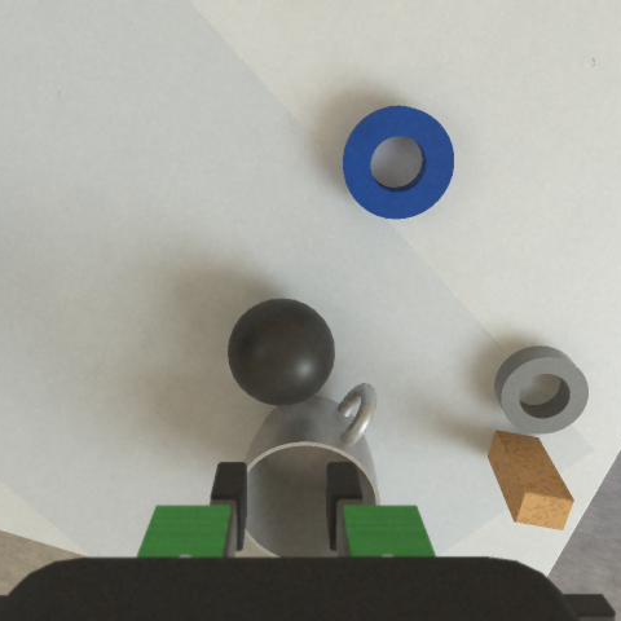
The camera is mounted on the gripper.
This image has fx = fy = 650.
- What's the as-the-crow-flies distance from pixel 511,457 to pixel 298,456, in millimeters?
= 144
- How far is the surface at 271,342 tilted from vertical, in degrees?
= 56
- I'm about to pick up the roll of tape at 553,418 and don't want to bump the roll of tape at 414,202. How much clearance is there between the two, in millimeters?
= 118
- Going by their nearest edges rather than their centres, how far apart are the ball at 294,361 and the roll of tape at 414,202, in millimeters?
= 67
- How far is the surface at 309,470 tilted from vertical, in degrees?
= 90
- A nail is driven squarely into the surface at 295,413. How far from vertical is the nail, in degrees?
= 84
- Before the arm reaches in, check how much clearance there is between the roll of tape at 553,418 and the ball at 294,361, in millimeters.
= 112
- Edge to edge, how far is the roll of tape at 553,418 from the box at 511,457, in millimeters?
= 11
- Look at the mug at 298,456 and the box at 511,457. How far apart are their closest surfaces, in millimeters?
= 80
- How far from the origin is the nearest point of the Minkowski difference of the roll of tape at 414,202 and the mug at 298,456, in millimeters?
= 103
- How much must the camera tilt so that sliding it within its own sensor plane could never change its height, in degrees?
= 19
